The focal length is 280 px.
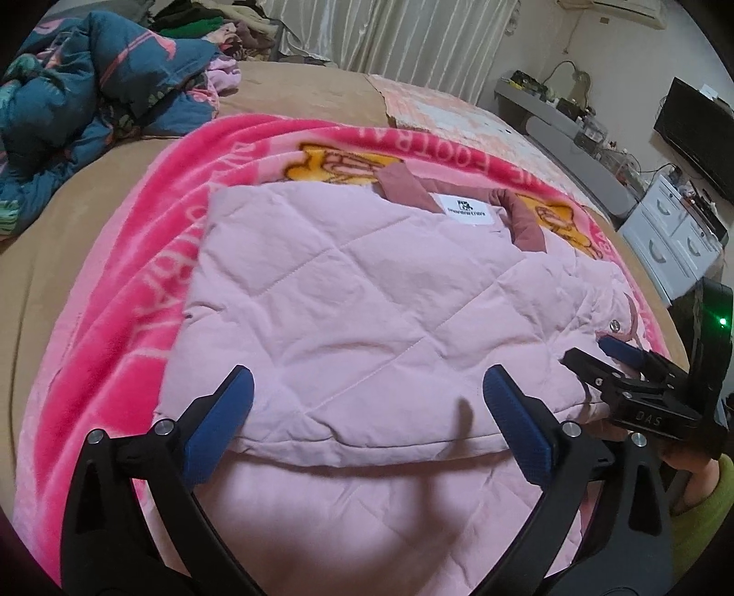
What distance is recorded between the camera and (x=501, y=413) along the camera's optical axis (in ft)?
0.299

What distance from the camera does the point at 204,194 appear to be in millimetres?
257

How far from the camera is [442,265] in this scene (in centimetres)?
16.9

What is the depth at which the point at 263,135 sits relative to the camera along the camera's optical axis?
358mm

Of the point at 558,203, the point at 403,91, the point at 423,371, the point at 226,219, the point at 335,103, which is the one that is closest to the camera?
the point at 423,371

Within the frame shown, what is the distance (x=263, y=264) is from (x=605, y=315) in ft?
1.017

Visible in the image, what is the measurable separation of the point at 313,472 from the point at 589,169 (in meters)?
1.926

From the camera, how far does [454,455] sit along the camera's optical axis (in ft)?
0.361

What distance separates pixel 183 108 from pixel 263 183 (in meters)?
0.330

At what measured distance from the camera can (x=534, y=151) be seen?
86.0 centimetres

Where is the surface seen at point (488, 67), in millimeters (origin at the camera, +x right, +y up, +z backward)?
(1086, 2000, -1747)

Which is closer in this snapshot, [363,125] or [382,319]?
[382,319]

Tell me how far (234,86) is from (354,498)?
0.888 metres

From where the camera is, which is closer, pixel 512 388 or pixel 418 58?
pixel 512 388

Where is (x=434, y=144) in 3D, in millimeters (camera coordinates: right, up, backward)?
(120, 260, -439)

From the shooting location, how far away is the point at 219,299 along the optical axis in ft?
0.445

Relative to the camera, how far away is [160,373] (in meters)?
0.149
